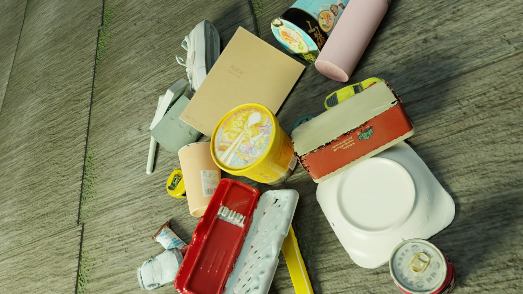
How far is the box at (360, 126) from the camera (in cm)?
56.2
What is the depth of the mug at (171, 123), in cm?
77.6
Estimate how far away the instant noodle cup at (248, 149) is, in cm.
62.1
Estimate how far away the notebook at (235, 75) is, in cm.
70.2
